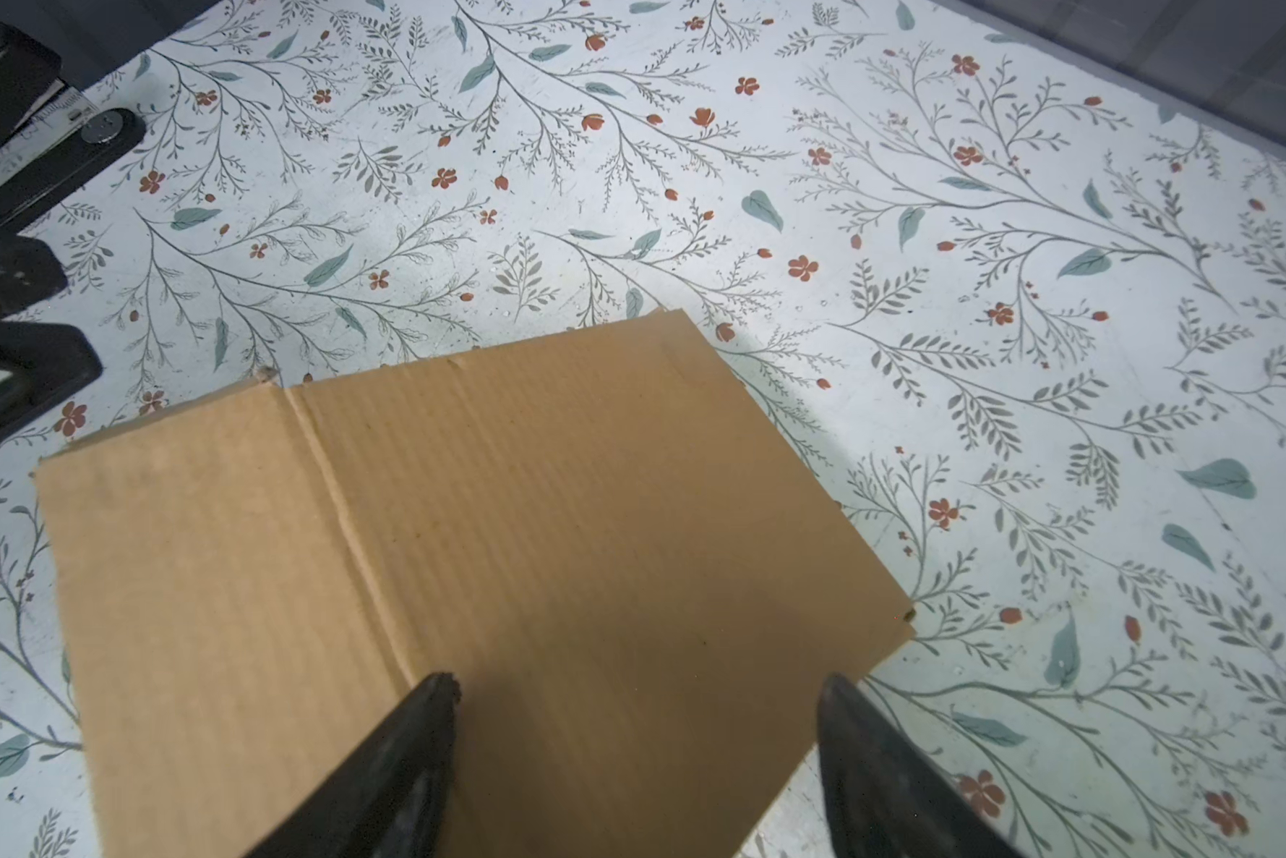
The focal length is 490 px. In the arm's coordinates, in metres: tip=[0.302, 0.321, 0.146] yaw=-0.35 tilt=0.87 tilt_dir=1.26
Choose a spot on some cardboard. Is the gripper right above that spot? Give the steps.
Cardboard: at (542, 516)
Going straight down, the gripper lands at: (633, 691)
Gap right in the picture ≈ -0.024 m
Gap up in the picture ≈ 0.039 m
Picture right, in the arm's axes = (cos(yaw), sin(yaw)) = (cos(-0.35), sin(-0.35)) = (0.939, -0.343)
Picture up, in the arm's axes = (-sin(yaw), cos(yaw)) = (0.343, 0.939)
Move = gap right · picture right + gap up · picture up = -0.024 · (0.939, -0.343) + 0.039 · (0.343, 0.939) = (-0.009, 0.045) m
Target = tip + move = (0.302, 0.321) + (-0.009, 0.045) = (0.293, 0.366) m
Distance to move = √((-0.009)² + 0.045²) = 0.046 m
Lined up (within 0.02 m)? 0.046 ≥ 0.02, so no
